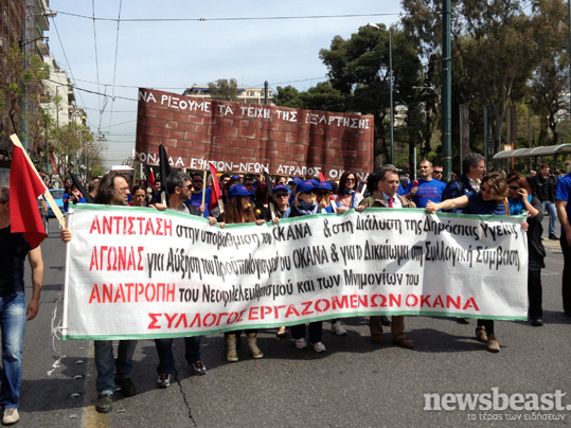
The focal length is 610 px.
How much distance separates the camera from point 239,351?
6.04 m

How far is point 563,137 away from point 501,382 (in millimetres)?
78581

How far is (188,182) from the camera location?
5.29m

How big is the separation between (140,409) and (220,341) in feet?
6.81

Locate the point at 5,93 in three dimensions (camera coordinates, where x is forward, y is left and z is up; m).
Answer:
(32.76, 15.31, 6.58)

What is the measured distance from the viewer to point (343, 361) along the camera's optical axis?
5635 mm

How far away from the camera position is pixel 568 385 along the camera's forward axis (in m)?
4.89

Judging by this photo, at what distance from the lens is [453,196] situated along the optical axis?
7.14 meters

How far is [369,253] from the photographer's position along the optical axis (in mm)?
5885

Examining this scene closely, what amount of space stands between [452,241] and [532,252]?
1395mm

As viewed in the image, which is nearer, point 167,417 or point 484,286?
point 167,417

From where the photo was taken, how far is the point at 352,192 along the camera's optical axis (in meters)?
8.30

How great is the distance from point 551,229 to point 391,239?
11101 mm

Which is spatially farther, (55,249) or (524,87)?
(524,87)

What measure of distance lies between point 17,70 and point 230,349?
3104cm

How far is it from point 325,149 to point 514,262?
4.64 metres

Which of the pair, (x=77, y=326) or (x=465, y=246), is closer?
(x=77, y=326)

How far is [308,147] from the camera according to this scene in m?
10.2

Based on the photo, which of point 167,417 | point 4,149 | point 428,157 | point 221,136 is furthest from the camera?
point 428,157

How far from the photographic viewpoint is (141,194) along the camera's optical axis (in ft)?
25.7

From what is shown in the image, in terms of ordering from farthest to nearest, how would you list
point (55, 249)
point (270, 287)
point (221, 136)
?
point (55, 249) → point (221, 136) → point (270, 287)

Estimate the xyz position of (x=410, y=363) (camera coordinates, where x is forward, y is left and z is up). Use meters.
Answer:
(5.52, -1.13, -1.36)

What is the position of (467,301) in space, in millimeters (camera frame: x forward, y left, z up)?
(5980, -1780, -854)
